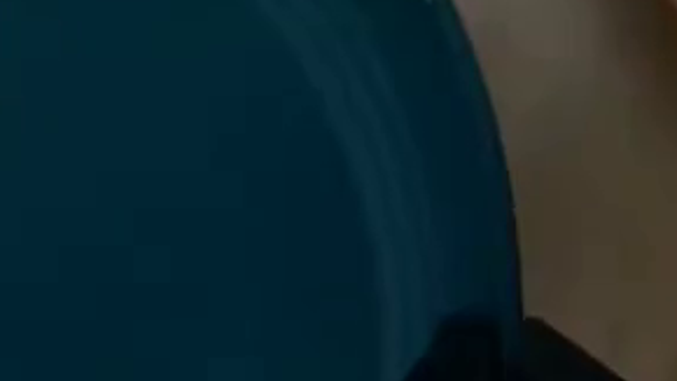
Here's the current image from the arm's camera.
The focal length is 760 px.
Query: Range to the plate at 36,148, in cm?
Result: roughly 12.6 cm
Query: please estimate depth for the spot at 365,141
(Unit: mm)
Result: roughly 120 mm
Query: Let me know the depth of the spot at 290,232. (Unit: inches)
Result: roughly 4.9 in
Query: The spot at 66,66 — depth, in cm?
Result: roughly 12.4 cm
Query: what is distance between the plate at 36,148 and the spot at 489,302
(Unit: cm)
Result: roughly 7.6 cm
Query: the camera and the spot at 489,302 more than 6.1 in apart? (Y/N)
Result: N
